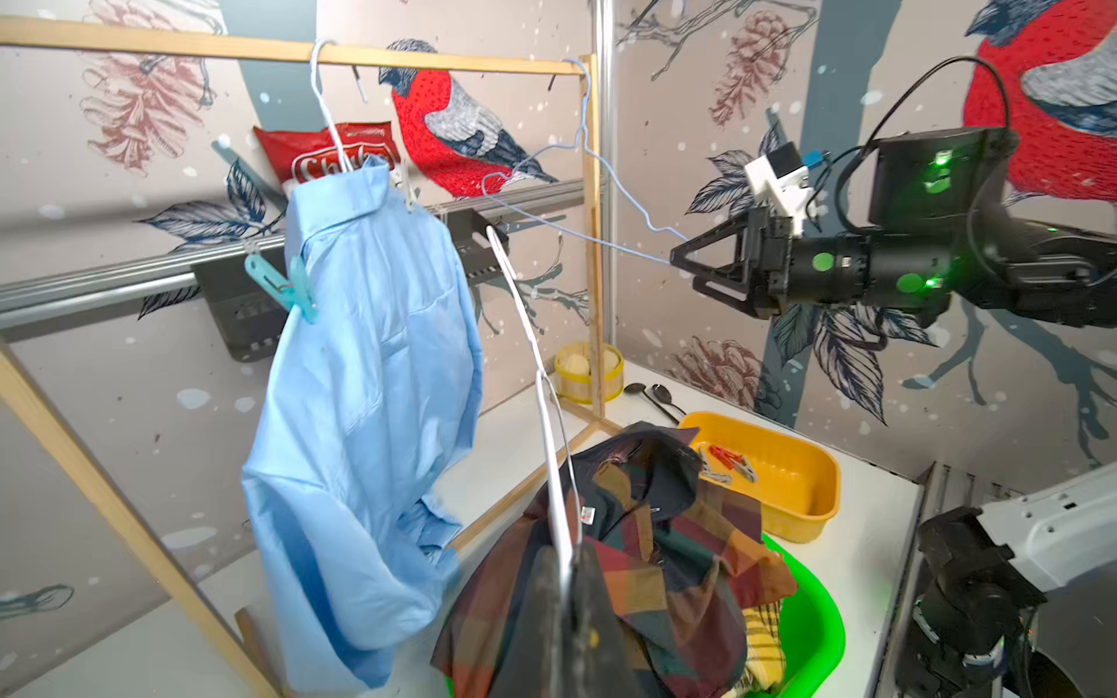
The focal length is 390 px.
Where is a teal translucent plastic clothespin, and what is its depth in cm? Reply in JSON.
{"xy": [288, 292], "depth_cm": 25.7}
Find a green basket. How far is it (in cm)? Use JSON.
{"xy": [812, 629], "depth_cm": 40.3}
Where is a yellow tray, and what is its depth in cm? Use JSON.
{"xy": [797, 488], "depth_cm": 65.1}
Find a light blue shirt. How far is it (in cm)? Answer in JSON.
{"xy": [374, 384], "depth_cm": 33.4}
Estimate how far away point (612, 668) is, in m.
0.06
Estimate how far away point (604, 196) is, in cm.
97.4
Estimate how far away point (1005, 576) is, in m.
0.37
